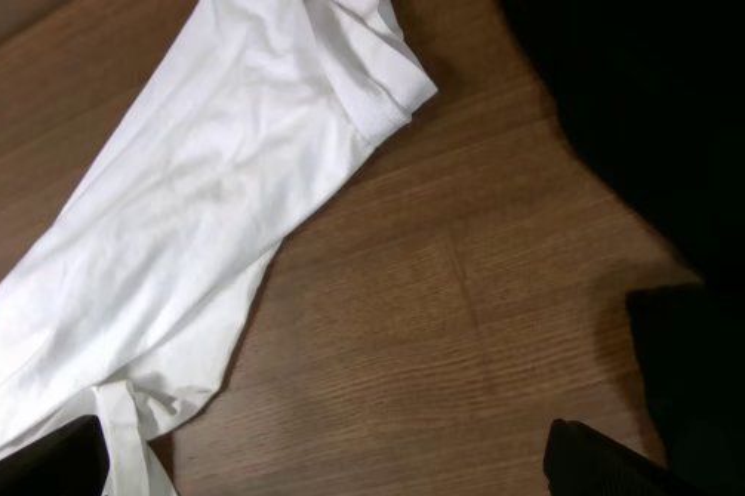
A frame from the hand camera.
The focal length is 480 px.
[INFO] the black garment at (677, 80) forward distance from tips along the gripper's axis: 0.191 m
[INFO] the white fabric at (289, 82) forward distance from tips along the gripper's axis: 0.249 m
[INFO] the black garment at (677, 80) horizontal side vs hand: right
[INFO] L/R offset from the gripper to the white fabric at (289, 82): left 0.031 m
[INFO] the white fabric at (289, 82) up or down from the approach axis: up
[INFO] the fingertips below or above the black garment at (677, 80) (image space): below
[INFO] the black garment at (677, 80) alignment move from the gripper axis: right 0.174 m, up 0.056 m
